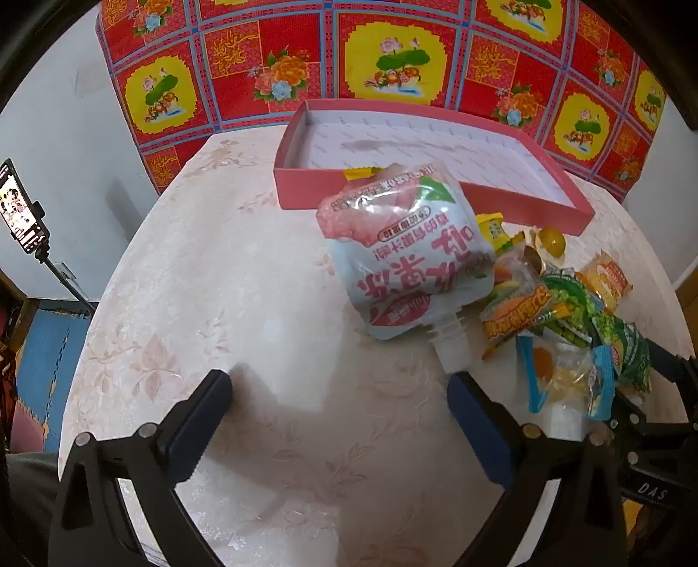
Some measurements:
What's the 3D distance the spot at pixel 560,339 to the white-and-pink spouted jelly pouch @ 406,257, in centimeters? Answer in a sentence. Answer: They're about 9.5 cm apart.
Now find how far the spot at pixel 299,91 is from the spot at pixel 298,485. I need it in centimeters. Answer in a sentence. Answer: My estimate is 34.9 cm.
How far is the spot at pixel 382,511 from the spot at pixel 525,397, in centimeters? Tell me briefly. Answer: Roughly 8.9 cm in a straight line.
In the actual world, the spot at pixel 493,116 is how far from the spot at pixel 209,344, in centimeters? Answer in a sentence. Answer: It comes to 38.4 cm.
camera distance: the white-and-pink spouted jelly pouch @ 406,257 less than the spot at pixel 299,91? True or false? Answer: true
Range to the spot at pixel 209,344, in centimeters? Tell me briefly. Answer: Looks like 12.2 cm.
Is the spot at pixel 493,116 in front of the spot at pixel 525,397, as seen from the camera? True or false? Answer: false
Camera-to-spot at pixel 298,485 range, in centimeters? Tell me briefly. Answer: 8.9 cm.
